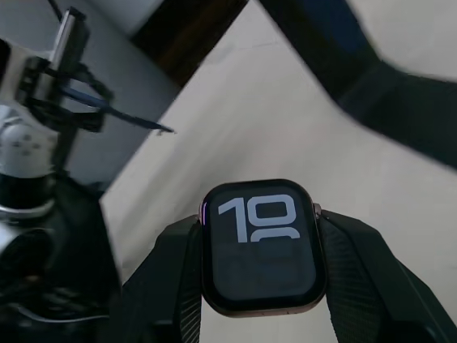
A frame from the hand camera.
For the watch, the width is 3 cm.
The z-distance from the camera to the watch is 9 cm.
